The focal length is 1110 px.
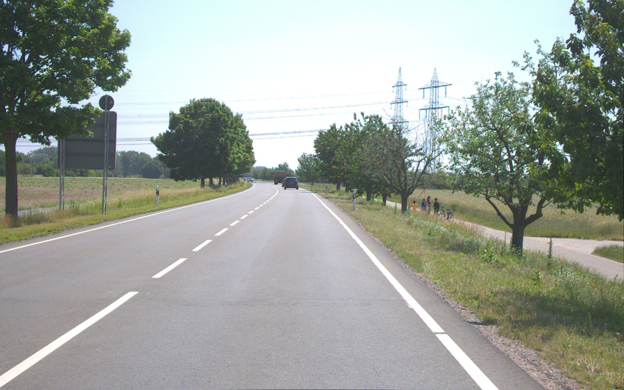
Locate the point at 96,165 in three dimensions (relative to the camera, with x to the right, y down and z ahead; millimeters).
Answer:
(-8327, -994, 43423)

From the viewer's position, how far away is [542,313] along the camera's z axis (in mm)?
12936

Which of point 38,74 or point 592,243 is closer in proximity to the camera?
point 38,74

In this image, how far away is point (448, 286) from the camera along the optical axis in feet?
52.4

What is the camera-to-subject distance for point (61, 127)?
118 ft

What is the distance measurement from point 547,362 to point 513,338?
4.26 feet

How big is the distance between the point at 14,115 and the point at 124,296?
21886 millimetres

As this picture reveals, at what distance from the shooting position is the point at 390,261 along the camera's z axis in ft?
65.4

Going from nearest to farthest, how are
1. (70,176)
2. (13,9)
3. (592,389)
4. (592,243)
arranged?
(592,389), (13,9), (70,176), (592,243)

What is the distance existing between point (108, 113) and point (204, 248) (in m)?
16.3

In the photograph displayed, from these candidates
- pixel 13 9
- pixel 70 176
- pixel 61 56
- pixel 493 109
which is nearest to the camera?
pixel 493 109

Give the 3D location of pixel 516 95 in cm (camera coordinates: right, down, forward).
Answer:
(523, -241, 2822)

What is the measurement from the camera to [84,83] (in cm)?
3800

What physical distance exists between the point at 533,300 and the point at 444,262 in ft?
20.3

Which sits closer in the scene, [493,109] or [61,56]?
[493,109]

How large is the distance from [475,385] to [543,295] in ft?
24.9

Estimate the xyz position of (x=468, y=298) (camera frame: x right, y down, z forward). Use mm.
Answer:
(2011, 1361, 14159)

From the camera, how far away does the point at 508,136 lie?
91.0 ft

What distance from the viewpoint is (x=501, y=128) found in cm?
2740

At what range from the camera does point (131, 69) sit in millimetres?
37038

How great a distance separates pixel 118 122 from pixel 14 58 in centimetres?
898

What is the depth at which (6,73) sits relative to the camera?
34.9 m

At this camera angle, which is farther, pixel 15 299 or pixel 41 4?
pixel 41 4
